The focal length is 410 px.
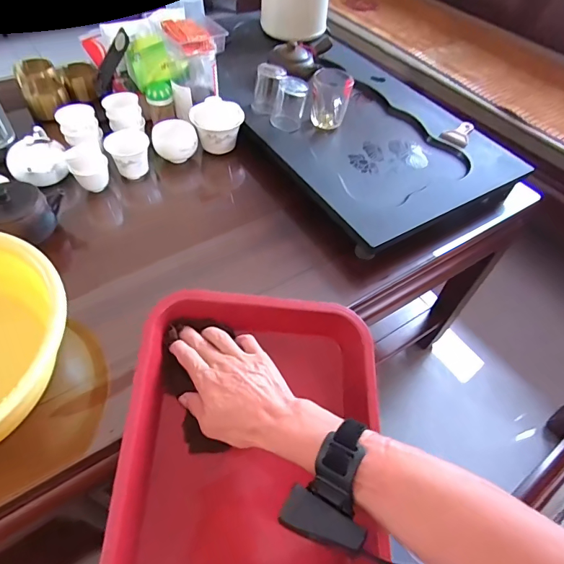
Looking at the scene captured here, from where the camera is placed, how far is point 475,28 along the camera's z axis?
1303 millimetres

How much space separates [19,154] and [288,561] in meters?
0.674

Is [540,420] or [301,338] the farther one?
[540,420]

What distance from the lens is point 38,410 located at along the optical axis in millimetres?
467

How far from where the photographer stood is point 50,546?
2.665 ft

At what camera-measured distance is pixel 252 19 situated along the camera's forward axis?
93.9 cm

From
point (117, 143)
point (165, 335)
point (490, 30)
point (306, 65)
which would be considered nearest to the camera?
point (165, 335)

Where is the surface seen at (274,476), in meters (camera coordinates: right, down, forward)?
(-0.009, 0.227, 0.475)

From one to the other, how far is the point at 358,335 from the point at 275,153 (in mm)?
339

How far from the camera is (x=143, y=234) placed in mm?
780

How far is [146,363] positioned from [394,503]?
0.913 ft

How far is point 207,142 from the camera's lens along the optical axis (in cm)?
70.4

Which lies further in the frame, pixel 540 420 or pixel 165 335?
pixel 540 420

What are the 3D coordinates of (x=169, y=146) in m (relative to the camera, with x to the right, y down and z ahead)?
(-0.191, -0.229, 0.690)

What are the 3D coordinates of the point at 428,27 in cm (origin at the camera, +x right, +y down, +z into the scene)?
(50.2, -87.7, 140.1)

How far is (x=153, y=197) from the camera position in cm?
73.9

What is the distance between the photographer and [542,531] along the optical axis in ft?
0.899

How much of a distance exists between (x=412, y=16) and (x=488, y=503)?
5.307 feet

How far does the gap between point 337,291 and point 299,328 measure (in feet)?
1.232

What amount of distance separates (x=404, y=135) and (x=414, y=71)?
621 millimetres

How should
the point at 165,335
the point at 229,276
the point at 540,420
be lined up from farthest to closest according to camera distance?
the point at 540,420
the point at 229,276
the point at 165,335

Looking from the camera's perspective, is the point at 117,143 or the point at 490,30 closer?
the point at 117,143

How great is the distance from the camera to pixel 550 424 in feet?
3.219
